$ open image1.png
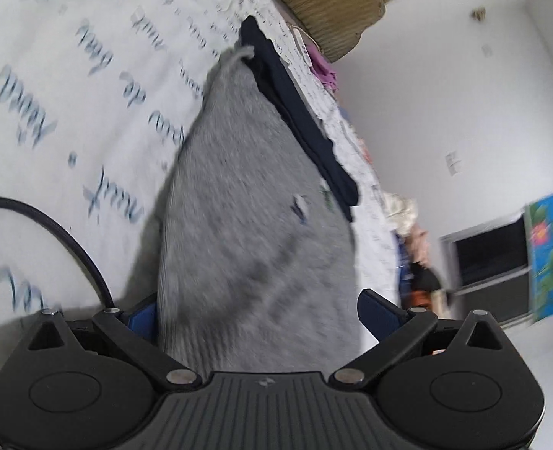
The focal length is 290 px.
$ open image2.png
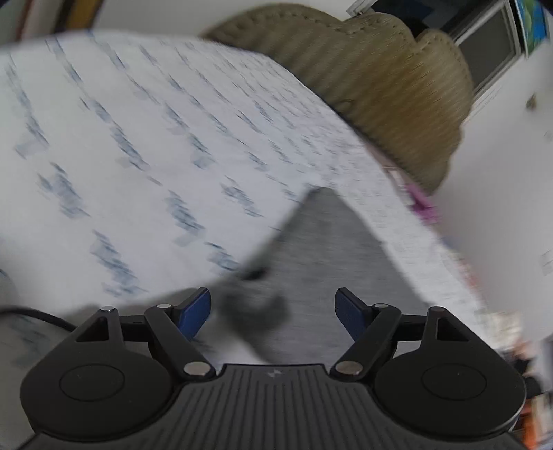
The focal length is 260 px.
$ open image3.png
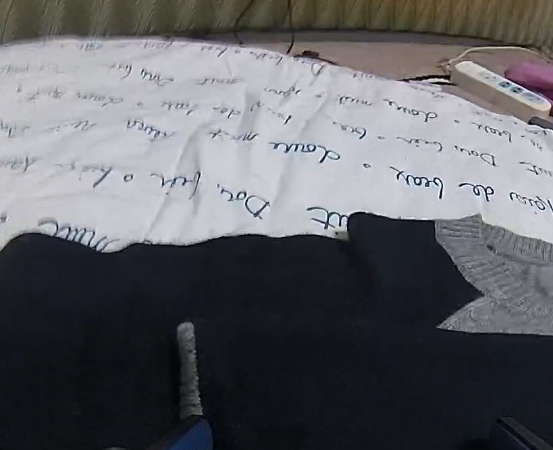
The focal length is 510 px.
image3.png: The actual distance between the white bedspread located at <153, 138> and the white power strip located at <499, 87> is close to 59.5 centimetres.
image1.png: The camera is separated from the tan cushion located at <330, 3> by 121.4 centimetres.
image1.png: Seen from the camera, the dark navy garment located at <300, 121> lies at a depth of 43.6 centimetres.
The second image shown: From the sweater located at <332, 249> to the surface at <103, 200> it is 22.2 centimetres.
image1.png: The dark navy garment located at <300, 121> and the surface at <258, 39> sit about 15.3 centimetres from each other.
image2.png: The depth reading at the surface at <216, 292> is 15.9 centimetres.
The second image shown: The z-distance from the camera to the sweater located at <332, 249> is 27.5 centimetres.
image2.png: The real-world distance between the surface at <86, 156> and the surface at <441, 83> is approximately 154.0 centimetres.
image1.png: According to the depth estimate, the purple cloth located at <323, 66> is 104.5 centimetres from the camera.
